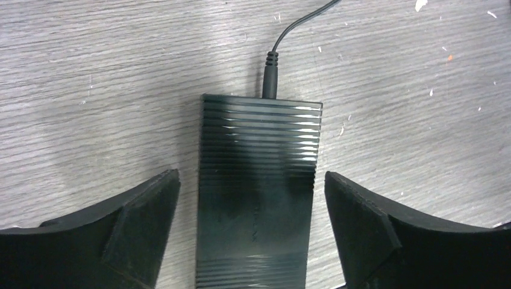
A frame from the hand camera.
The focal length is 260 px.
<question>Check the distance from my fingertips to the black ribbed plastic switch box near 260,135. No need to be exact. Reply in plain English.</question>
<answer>The distance separating the black ribbed plastic switch box near 260,135 from the fingertips is 3 cm.</answer>
